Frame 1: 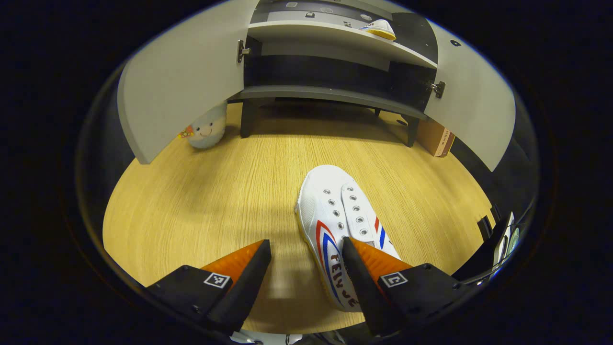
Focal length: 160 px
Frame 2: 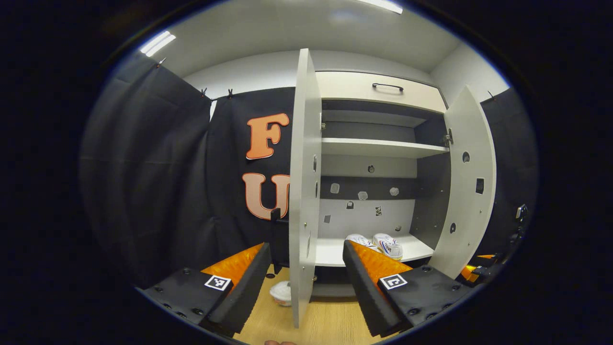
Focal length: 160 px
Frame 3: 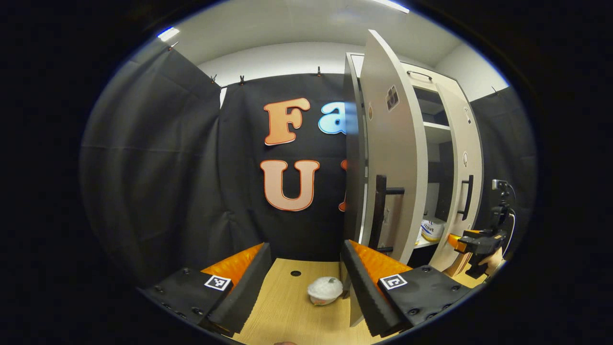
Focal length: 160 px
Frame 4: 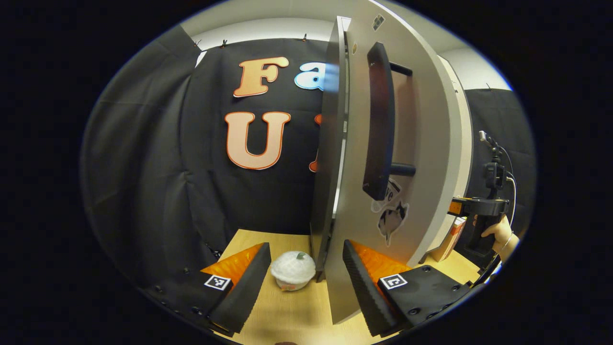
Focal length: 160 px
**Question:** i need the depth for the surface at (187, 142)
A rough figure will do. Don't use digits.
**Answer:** fifty centimetres

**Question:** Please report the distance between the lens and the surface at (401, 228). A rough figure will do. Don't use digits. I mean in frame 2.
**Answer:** fifty-eight centimetres

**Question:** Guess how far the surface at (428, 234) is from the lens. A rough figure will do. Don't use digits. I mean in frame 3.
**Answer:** thirty-five centimetres

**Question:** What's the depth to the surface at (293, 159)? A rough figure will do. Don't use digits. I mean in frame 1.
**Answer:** thirty centimetres

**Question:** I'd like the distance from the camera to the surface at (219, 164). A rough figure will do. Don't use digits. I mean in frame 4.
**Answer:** sixty-two centimetres

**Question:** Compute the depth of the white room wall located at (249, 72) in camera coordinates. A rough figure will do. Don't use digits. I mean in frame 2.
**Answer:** ninety-four centimetres

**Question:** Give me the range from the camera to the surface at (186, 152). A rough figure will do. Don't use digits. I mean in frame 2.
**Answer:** sixty-three centimetres

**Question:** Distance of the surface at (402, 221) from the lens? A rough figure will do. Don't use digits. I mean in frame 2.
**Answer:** fifty-seven centimetres

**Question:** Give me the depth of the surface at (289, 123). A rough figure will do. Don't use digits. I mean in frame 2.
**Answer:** eighty centimetres

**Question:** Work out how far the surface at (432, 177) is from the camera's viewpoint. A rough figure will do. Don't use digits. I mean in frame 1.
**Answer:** thirty-one centimetres

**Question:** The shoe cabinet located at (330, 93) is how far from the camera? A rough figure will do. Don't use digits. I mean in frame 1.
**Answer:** twenty-eight centimetres

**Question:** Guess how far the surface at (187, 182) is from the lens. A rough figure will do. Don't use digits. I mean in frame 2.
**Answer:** sixty-two centimetres

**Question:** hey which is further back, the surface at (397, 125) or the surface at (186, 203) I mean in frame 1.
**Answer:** the surface at (397, 125)

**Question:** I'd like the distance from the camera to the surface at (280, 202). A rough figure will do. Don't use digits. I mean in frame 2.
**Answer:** seventy-six centimetres

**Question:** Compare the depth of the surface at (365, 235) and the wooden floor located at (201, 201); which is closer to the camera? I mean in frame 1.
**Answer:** the surface at (365, 235)

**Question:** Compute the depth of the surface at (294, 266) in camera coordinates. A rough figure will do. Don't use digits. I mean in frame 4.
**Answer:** thirty-one centimetres

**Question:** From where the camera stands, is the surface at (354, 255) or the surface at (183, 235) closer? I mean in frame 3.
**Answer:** the surface at (354, 255)

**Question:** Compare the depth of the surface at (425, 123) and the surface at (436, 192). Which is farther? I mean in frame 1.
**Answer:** the surface at (425, 123)

